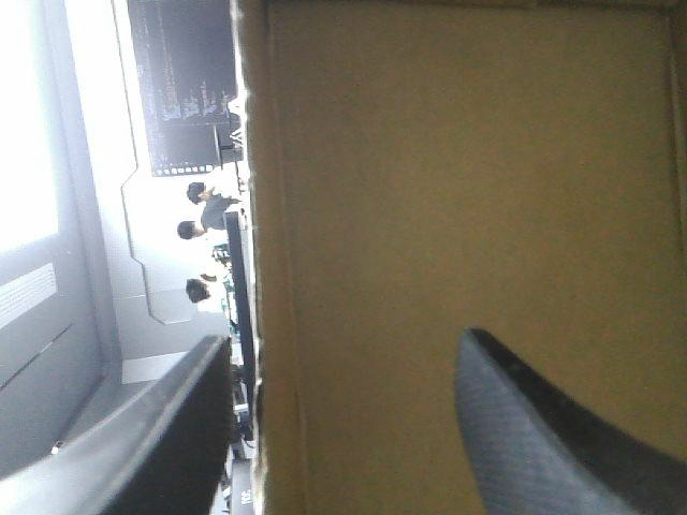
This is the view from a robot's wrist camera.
Depth of the surface at column 171, row 171 from the viewer?
[a] 3.14m
[b] 11.12m
[c] 5.91m
[d] 20.92m
Answer:
a
what is distance of the surface at column 119, row 170 to the camera
[a] 2.10m
[b] 0.95m
[c] 3.12m
[d] 1.41m
Answer:
c
Please tell me whether the surface at column 148, row 355 or the surface at column 108, row 427 is farther from the camera.
[a] the surface at column 108, row 427
[b] the surface at column 148, row 355
Answer:
b
distance camera the surface at column 178, row 118
[a] 4.41m
[b] 6.24m
[c] 8.83m
[d] 3.12m
Answer:
d
Tell me: the surface at column 535, row 474 or the surface at column 170, row 317, which is nearer the camera?
[a] the surface at column 535, row 474
[b] the surface at column 170, row 317
Answer:
a
Estimate how far the surface at column 108, row 427 lies from the surface at column 171, row 171 in the physical scene.
[a] 0.77m
[b] 6.61m
[c] 3.23m
[d] 1.58m
Answer:
c
